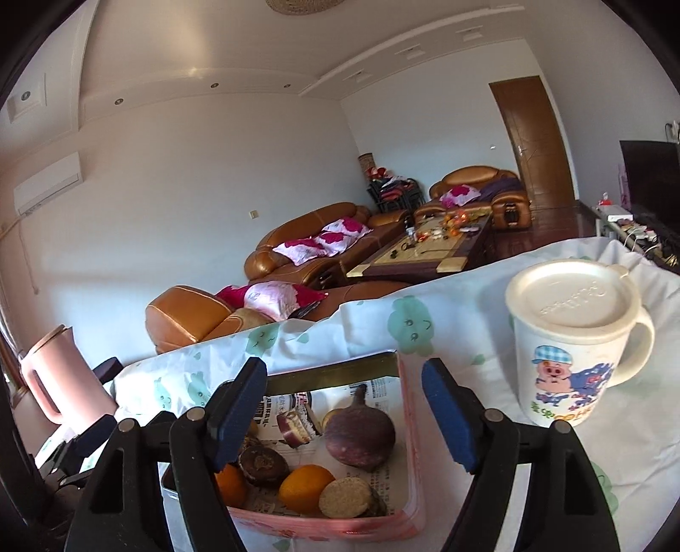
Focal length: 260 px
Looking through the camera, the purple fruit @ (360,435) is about 15.1 cm away.
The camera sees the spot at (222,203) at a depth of 246.4 cm.
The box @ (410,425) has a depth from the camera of 14.7 cm.
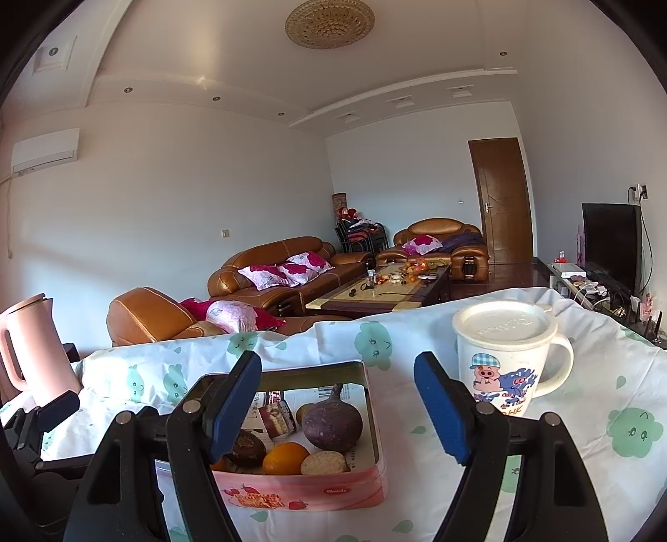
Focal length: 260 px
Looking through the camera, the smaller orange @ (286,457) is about 15.9 cm away.
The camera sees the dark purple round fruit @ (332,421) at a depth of 18.2 cm.
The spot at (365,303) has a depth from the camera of 158.5 cm.
